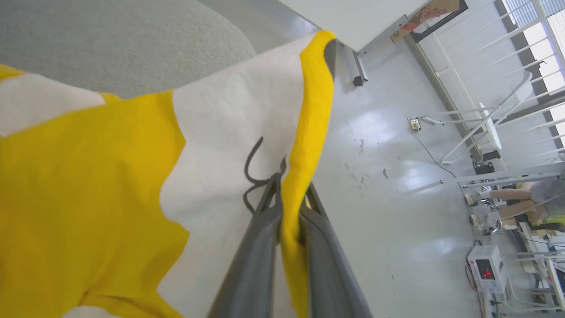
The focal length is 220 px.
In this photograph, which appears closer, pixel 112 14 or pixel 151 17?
pixel 112 14

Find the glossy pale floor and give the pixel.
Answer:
[390,200]

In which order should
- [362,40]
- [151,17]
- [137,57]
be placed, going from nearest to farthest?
[137,57] < [151,17] < [362,40]

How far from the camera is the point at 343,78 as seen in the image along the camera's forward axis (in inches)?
50.59

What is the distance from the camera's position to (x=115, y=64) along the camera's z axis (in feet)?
0.617

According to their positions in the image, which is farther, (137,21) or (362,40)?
(362,40)

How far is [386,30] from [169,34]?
1.244 m

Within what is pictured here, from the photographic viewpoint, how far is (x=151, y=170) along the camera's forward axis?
14.4cm

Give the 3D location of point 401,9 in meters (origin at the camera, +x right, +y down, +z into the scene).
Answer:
(0.563, -0.708, 1.038)

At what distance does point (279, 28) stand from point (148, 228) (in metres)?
1.039

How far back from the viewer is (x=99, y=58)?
18.1 cm

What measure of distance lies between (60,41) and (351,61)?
1474 millimetres

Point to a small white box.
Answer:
[485,268]

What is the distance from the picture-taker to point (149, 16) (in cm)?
23.0

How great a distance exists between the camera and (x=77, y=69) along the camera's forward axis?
0.167m

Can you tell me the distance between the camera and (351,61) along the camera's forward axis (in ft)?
4.608

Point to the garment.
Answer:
(83, 177)

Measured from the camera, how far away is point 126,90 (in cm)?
18.7

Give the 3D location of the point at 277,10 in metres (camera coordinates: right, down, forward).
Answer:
(-0.019, -0.679, 1.014)

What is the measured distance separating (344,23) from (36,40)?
3.891 feet
